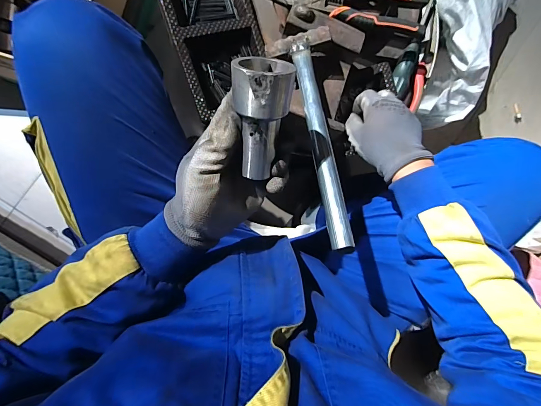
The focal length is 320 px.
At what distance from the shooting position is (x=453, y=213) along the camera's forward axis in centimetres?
33.8

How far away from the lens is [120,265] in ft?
0.920

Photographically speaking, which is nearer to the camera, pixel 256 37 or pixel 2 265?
pixel 256 37

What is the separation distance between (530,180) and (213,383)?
0.429 m

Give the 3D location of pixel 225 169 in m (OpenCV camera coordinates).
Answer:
(-0.038, -0.028, 0.270)

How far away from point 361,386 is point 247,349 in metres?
0.094

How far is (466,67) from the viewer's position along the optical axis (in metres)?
0.642

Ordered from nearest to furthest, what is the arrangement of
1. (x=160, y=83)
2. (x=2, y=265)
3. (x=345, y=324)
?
(x=345, y=324) → (x=160, y=83) → (x=2, y=265)

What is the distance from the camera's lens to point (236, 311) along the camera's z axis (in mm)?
274

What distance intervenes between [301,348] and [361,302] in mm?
150

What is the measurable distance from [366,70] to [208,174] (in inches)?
13.00

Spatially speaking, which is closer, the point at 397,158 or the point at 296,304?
the point at 296,304

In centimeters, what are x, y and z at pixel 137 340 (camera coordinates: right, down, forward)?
(-10.5, 10.9, 25.2)

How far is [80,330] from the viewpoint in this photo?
28.3 cm

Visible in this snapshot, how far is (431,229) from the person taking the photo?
1.123 feet

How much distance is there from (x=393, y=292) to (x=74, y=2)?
50.2cm

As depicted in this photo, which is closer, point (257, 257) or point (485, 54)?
point (257, 257)

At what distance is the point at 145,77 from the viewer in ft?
1.218

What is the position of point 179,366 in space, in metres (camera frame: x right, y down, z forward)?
(-0.064, 0.115, 0.223)

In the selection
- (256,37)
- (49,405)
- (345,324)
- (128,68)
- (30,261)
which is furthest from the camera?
(30,261)

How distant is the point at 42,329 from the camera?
275 mm

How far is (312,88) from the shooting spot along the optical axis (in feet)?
1.134

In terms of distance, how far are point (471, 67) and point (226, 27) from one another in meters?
0.507
